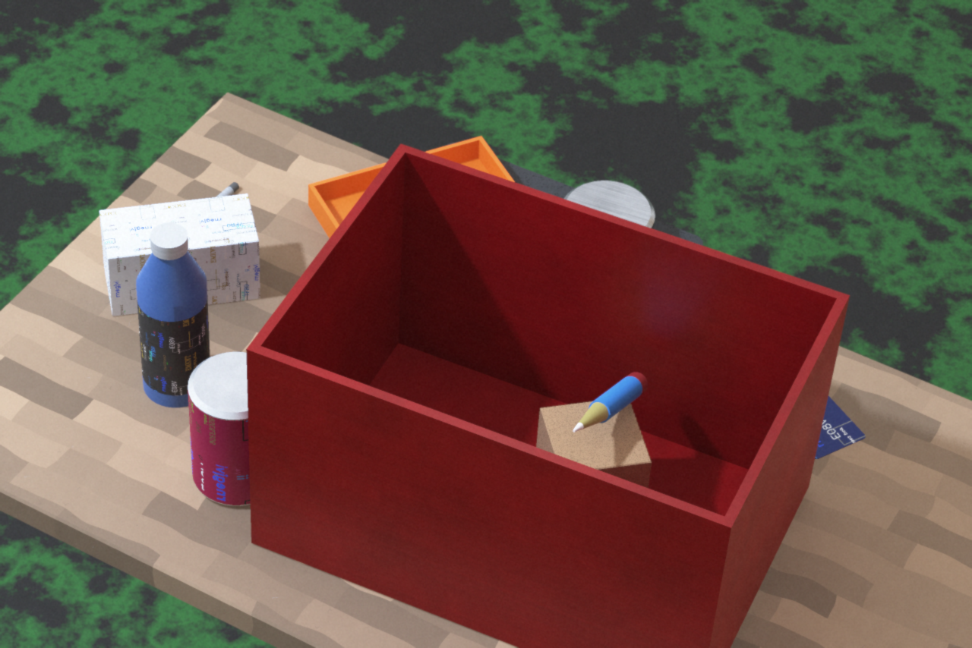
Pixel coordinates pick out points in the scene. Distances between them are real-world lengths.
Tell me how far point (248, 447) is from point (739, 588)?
40.0 cm

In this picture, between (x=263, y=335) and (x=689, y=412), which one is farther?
(x=689, y=412)

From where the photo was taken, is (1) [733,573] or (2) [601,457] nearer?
(1) [733,573]

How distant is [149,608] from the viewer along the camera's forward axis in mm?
2774

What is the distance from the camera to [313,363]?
1.941m

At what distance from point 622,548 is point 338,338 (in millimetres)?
329

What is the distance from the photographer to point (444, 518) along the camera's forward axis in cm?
184.4

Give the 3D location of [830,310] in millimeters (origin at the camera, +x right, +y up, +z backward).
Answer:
(263, 10, -1894)

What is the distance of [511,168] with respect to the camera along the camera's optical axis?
7.563ft

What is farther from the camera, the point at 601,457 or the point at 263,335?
the point at 601,457

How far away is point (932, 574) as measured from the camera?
6.505 ft

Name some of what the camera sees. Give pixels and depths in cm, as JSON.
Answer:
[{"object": "box", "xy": [209, 244], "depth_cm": 211.2}]

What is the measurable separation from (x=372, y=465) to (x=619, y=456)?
0.218 meters

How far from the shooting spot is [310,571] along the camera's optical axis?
1953 millimetres

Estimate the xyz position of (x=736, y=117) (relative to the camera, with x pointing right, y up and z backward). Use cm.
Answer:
(34.7, 28.6, -343.4)

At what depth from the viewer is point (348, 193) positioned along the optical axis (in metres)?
2.262

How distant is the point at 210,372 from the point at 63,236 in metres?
1.299

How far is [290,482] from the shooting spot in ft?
6.221
